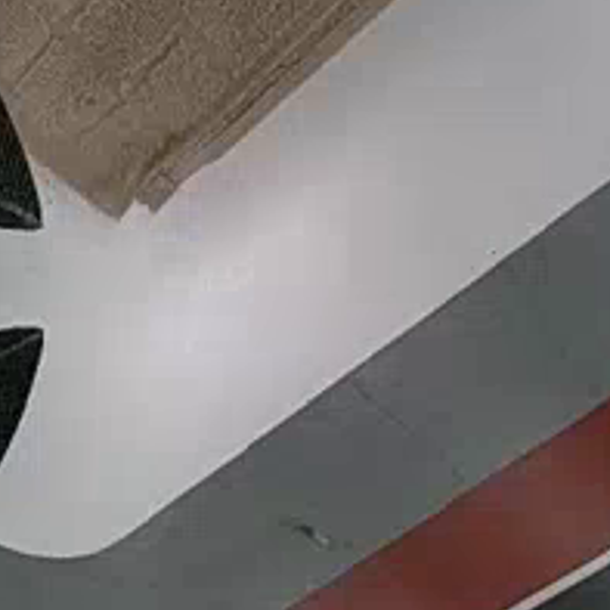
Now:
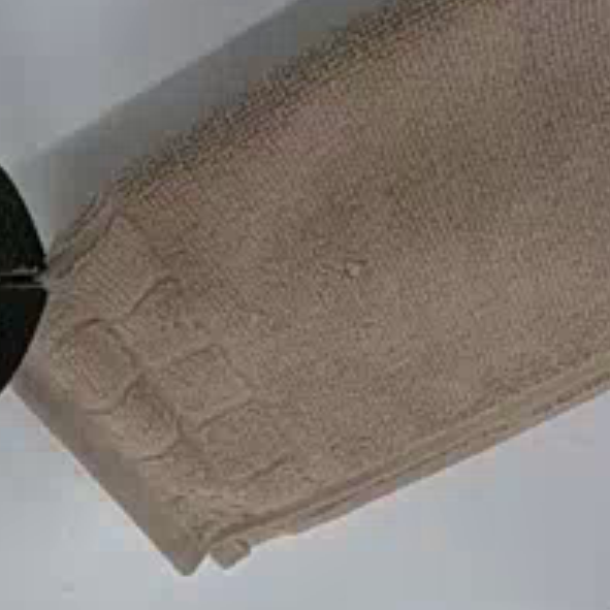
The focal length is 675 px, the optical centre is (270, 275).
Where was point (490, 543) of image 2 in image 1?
[477, 105]
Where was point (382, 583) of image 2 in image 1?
[374, 183]
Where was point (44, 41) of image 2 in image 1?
out of view
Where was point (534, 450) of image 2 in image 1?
out of view
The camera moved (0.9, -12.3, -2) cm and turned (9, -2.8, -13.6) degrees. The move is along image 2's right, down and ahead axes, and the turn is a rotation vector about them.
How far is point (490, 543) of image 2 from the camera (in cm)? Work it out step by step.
In image 1: (477, 105)
Lens distortion: small
Without the rotation = (477, 105) rotated by (-9, 2.8, 13.6) degrees = (530, 268)
Disparity in y = 268 - 543 = -275 px
Pixels from centre = 268 - 275 = -7 px
Depth = (focal length * move down - pixels from centre * move ahead) / disparity = (675 * (-12.3) - (-7) * (-2)) / (-275) = (-8302.5 - 14) / (-275) = -8316.5 / (-275) = 30.2 cm
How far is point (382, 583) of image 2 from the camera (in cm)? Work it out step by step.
In image 1: (374, 183)
Lens distortion: small
Without the rotation = (374, 183) rotated by (-9, 2.8, 13.6) degrees = (413, 319)
Disparity in y = 319 - 583 = -264 px
Pixels from centre = 319 - 275 = 44 px
Depth = (focal length * move down - pixels from centre * move ahead) / disparity = (675 * (-12.3) - 44 * (-2)) / (-264) = (-8302.5 - (-88)) / (-264) = -8214.5 / (-264) = 31.1 cm
